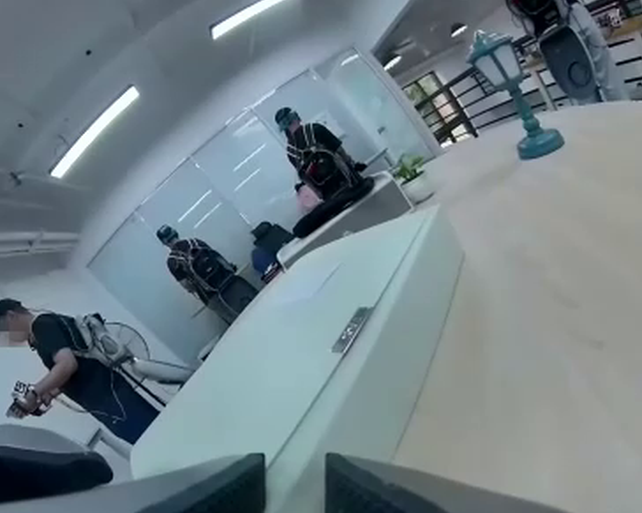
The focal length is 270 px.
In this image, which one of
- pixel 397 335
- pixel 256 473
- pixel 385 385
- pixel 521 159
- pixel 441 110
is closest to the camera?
pixel 256 473

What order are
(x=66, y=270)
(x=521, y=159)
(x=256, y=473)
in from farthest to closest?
1. (x=66, y=270)
2. (x=521, y=159)
3. (x=256, y=473)

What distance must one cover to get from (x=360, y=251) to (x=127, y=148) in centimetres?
429.6

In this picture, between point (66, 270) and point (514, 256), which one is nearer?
point (514, 256)

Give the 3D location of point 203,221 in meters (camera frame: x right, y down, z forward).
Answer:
(-1.599, -0.536, 3.543)

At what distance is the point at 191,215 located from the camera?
11.467ft

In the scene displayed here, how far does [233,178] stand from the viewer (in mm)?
3644

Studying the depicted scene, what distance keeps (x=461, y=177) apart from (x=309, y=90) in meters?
4.200

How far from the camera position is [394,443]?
11.6 centimetres

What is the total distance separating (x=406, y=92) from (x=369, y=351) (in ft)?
17.497

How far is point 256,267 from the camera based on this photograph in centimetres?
350.6

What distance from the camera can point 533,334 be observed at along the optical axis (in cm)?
13.1

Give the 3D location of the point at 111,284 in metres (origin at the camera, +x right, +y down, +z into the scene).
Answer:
(-2.985, 0.259, 3.176)

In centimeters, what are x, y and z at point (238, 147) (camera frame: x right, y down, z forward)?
(-110.7, -156.8, 365.7)

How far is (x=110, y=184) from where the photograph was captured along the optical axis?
10.329ft

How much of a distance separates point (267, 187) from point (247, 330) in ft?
12.305

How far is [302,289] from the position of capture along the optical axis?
0.235 m

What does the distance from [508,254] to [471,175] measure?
28.9cm

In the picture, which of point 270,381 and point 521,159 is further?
point 521,159

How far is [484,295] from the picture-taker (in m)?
0.186

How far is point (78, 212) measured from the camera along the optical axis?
300.7 cm

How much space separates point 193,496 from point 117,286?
4268 millimetres

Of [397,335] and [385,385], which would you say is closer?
[385,385]
